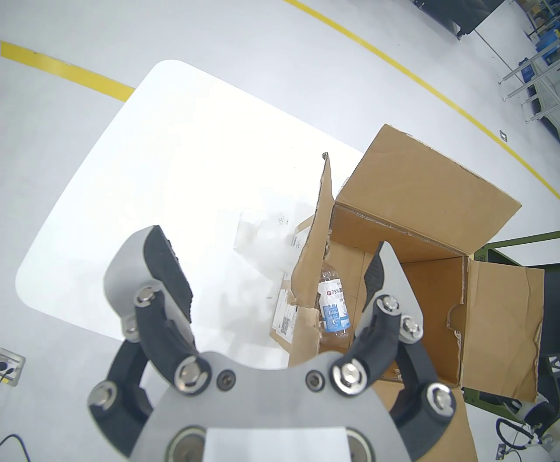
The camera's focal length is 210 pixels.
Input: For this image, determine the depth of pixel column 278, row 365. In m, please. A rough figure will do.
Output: Looks like 0.40 m.
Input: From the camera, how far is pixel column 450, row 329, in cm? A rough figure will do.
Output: I'd say 37 cm.
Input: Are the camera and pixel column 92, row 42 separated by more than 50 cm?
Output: Yes
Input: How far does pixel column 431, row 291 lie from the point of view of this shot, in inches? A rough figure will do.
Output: Approximately 17 in.
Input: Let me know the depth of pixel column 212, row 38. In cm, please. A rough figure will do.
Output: It's about 127 cm away.
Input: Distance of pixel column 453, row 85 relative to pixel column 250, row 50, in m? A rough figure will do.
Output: Around 2.22 m, point to point.
